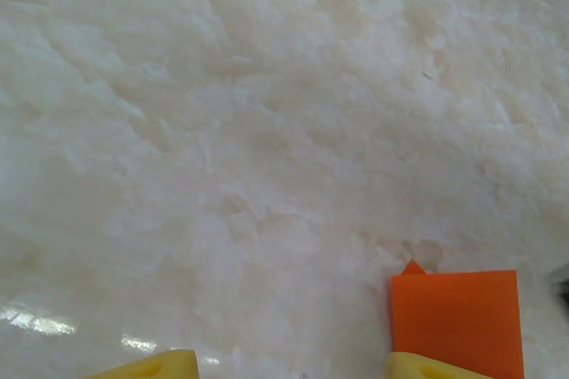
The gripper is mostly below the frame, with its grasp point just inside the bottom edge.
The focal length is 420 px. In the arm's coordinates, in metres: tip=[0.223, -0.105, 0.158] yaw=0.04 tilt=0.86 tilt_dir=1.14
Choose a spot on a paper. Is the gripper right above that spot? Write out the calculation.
Paper: at (456, 320)
Where the gripper would land: (162, 353)
Error right in the picture ≈ 0.154 m
Error up in the picture ≈ 0.019 m
Picture right, in the arm's axes = (cos(yaw), sin(yaw)) = (cos(0.04), sin(0.04)) = (0.999, 0.040)
Picture up, in the arm's axes = (-sin(yaw), cos(yaw)) = (-0.040, 0.999)
Move = error right × picture right + error up × picture up = 0.154 × (0.999, 0.040) + 0.019 × (-0.040, 0.999) = (0.153, 0.025) m
New position = tip + move = (0.223, -0.105) + (0.153, 0.025) = (0.376, -0.080) m
Distance to move = √(0.153² + 0.025²) = 0.155 m
Lined up (within 0.02 m)? 0.155 ≥ 0.02, so no
